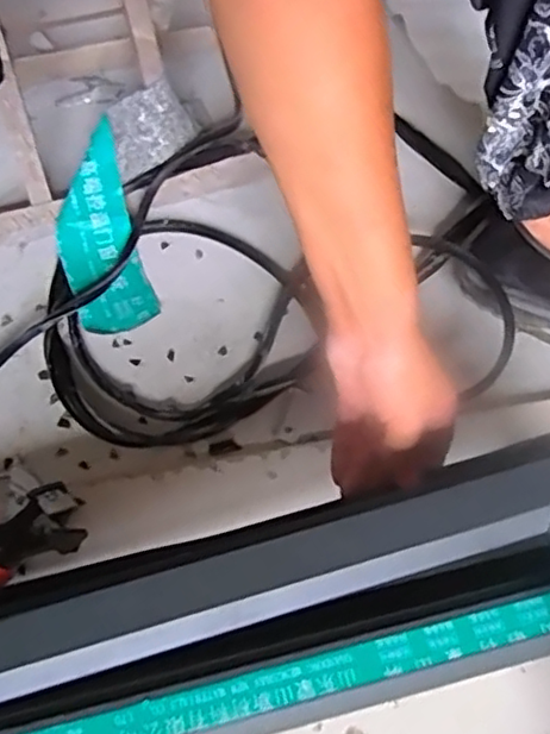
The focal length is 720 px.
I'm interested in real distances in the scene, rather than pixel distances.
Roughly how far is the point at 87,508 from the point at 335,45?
360 millimetres

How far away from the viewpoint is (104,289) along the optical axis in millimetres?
612

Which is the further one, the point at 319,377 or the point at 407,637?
the point at 319,377

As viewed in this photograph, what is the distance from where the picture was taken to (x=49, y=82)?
2.456ft

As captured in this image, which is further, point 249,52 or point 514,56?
point 514,56

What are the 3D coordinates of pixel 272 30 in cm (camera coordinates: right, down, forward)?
(-0.1, -16.0, 33.1)

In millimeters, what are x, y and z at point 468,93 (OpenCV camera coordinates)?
(196, -278, 710)

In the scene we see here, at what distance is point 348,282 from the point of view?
1.342ft

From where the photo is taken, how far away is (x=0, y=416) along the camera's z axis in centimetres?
57.1

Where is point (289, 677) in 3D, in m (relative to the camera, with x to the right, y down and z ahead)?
(0.008, 0.170, 0.415)

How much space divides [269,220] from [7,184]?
255 mm

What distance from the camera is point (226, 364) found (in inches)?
23.55

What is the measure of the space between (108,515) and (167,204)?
11.46 inches

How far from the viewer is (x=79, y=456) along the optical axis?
556mm

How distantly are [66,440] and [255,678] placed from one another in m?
0.24

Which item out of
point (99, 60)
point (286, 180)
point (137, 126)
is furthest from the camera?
point (99, 60)

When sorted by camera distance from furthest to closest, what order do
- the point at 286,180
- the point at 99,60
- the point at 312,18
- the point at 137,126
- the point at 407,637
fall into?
the point at 99,60 > the point at 137,126 > the point at 407,637 > the point at 286,180 > the point at 312,18

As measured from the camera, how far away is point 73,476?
1.800 feet

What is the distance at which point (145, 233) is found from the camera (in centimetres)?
65.4

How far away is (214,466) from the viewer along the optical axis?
0.55 meters

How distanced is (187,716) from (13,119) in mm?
481

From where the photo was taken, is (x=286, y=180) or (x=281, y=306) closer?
(x=286, y=180)

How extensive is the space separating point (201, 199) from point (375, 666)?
43.4 centimetres
